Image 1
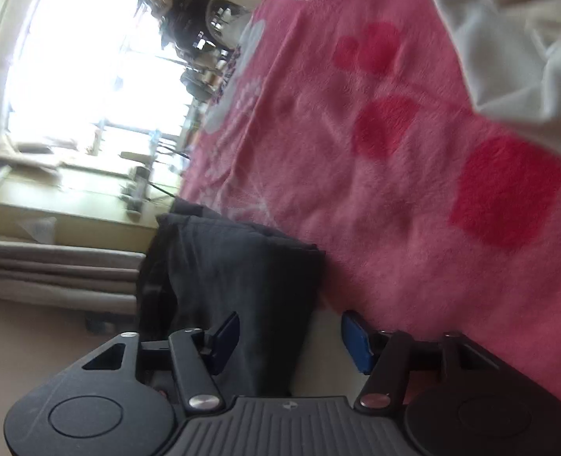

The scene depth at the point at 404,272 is 12cm.
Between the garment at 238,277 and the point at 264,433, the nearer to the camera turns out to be the point at 264,433.
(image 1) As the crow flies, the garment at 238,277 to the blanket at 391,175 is 11cm.
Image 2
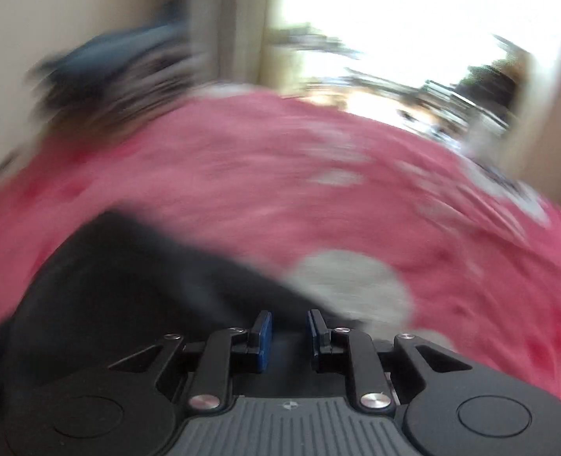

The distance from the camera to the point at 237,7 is 115cm.
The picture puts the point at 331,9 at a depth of 199cm.
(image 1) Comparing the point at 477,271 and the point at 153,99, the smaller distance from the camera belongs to the point at 477,271.
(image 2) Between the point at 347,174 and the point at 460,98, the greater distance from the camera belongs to the point at 460,98.
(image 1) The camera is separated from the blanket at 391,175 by 15cm.
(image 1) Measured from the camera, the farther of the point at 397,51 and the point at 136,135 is the point at 136,135.
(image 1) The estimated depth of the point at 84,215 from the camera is 166cm.
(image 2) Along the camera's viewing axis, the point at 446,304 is 21cm out.
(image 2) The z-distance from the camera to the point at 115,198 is 27cm.
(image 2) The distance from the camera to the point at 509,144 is 121cm.
